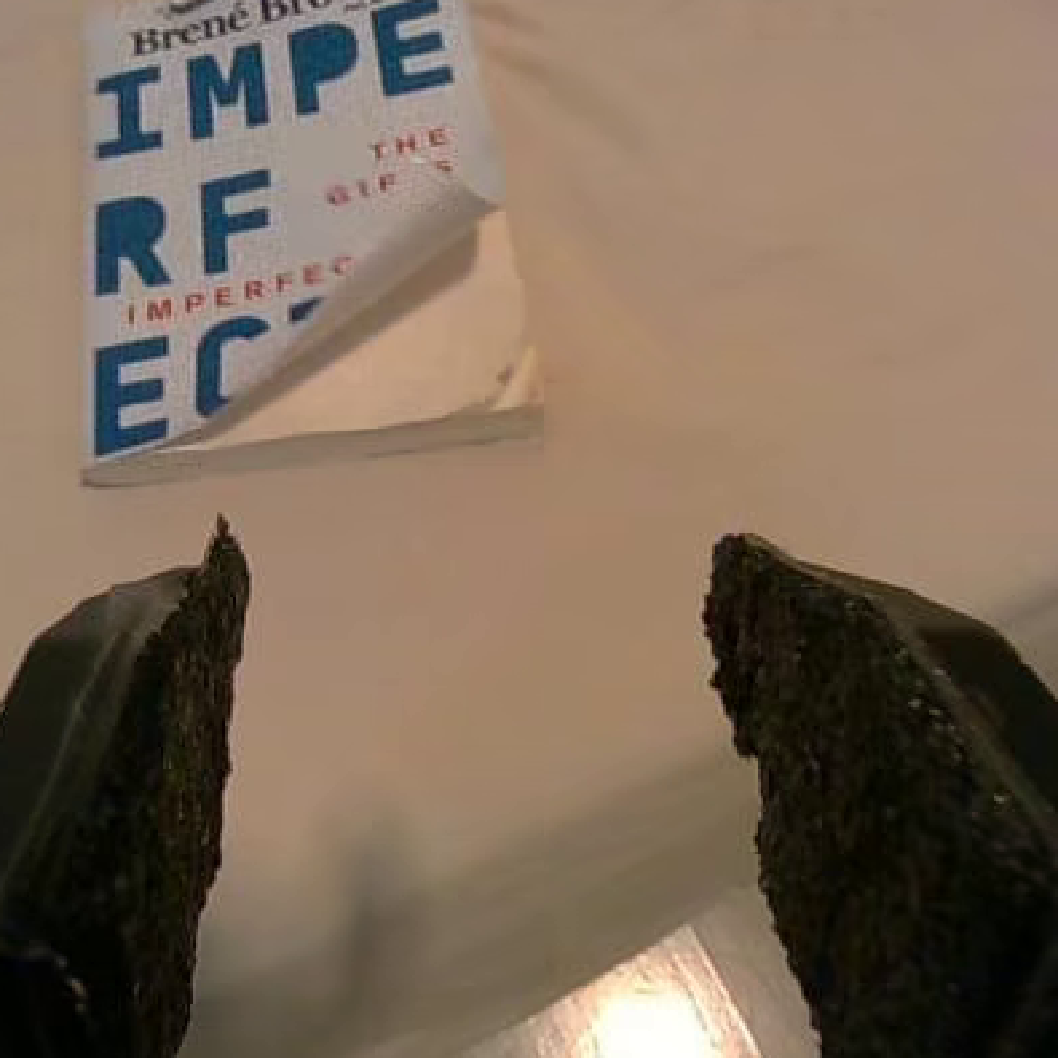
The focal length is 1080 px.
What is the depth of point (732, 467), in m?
0.253
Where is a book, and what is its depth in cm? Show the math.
Position in the image: (304, 295)
Opposite edges: (86, 216), (500, 162)
Span in the image = √((500 - 86)² + (216 - 162)²) = 418 px
Actual span ≈ 10.7 cm
Distance from the camera = focal length × actual span / span in the image = 1080 × 10.7 / 418 = 27.6 cm
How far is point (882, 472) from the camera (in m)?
0.252
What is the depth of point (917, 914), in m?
0.070
